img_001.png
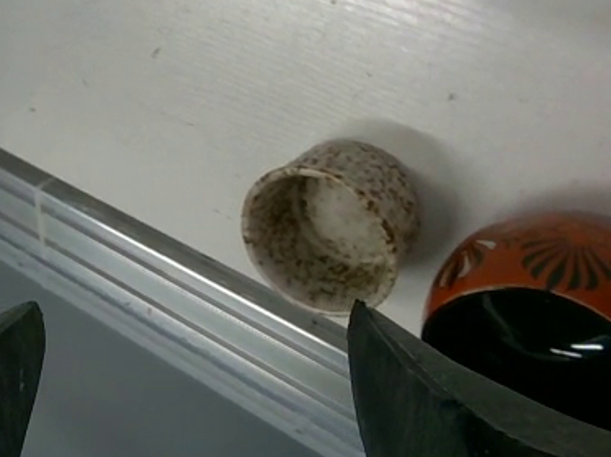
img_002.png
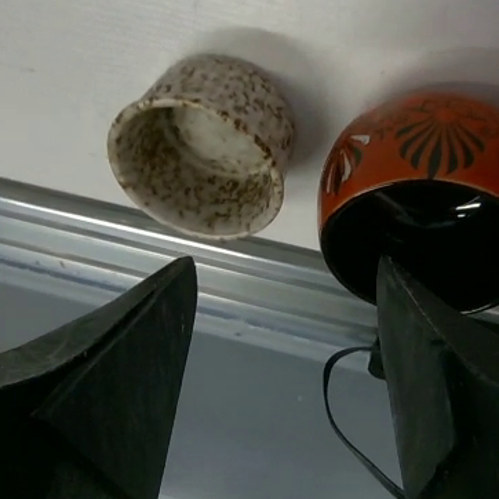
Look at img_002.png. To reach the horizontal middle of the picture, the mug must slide left.
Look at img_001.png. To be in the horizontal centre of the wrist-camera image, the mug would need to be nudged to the left.
